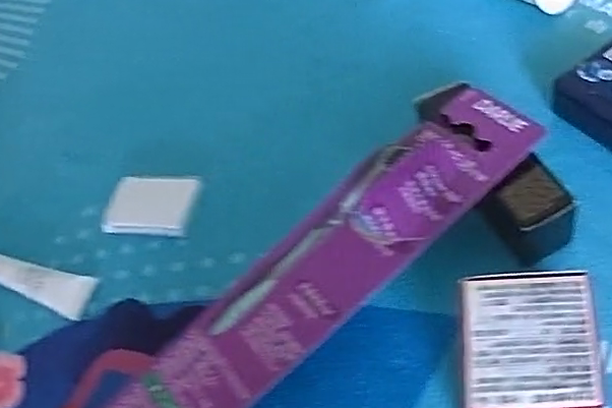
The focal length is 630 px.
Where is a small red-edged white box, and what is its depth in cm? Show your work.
Location: (535, 374)
Edges: (462, 364), (600, 361)
Span in pixels = sqrt((600 - 462)**2 + (364 - 361)**2) = 138 px
Physical span ~ 3.9 cm
Depth = focal length * physical span / span in pixels = 630 * 3.9 / 138 = 17.8 cm
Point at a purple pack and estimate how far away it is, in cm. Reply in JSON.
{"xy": [416, 185], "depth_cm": 21.5}
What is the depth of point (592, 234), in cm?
23.1
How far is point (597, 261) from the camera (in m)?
0.23
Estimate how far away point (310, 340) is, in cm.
20.5
